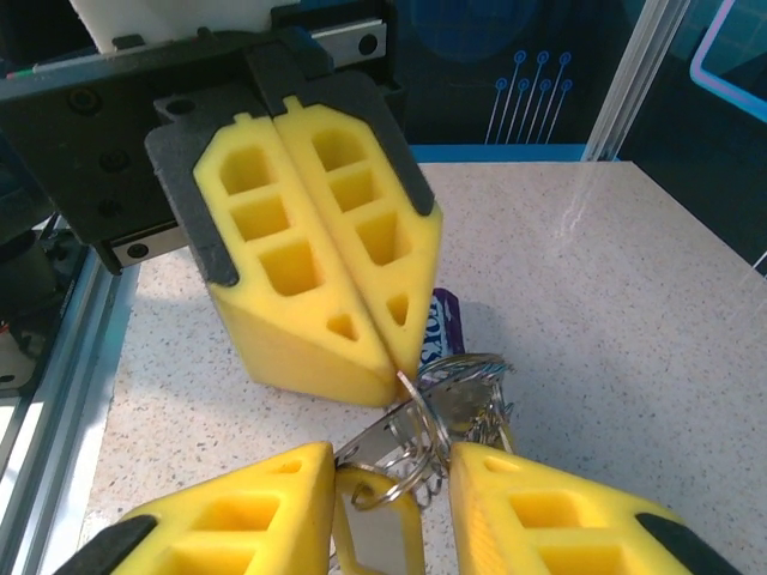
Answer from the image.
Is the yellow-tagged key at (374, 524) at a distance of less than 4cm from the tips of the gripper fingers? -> yes
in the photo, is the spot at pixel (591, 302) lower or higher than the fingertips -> higher
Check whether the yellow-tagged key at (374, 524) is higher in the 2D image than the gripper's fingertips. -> no
